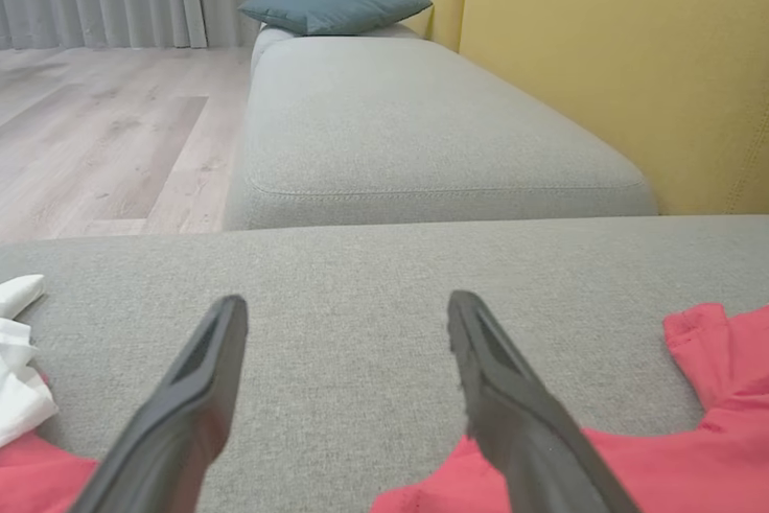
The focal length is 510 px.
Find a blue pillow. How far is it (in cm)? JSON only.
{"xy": [333, 5], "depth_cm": 156.9}
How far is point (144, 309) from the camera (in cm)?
33.2
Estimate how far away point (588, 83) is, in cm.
87.2
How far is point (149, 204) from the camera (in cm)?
133.7
